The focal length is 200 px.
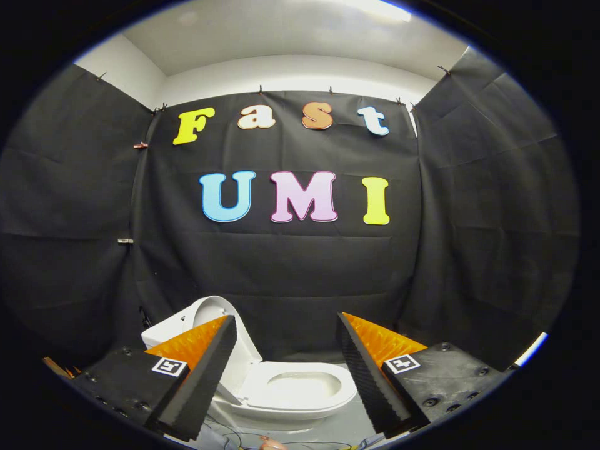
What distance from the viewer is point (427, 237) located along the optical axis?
93.6 centimetres

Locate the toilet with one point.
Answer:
(294, 390)

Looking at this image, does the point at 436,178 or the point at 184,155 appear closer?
the point at 436,178

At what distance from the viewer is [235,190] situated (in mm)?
1007

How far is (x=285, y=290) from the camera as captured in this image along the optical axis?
922 mm

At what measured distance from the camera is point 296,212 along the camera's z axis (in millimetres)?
993

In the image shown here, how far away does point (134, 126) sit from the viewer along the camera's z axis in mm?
943

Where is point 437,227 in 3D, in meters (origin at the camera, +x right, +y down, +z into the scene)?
(0.721, 0.004, 0.897)

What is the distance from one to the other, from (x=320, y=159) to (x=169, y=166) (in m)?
0.913

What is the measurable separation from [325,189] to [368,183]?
0.806ft

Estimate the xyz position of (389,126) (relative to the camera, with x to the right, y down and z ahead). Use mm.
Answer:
(617, -768, 1145)

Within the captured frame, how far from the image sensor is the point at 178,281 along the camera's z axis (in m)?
0.908

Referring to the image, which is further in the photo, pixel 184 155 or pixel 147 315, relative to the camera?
pixel 184 155

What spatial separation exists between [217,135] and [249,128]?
210 millimetres

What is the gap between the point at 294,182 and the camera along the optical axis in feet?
3.389

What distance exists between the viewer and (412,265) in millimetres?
966

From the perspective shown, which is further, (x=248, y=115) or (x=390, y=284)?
(x=248, y=115)

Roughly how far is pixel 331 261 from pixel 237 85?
168.8cm
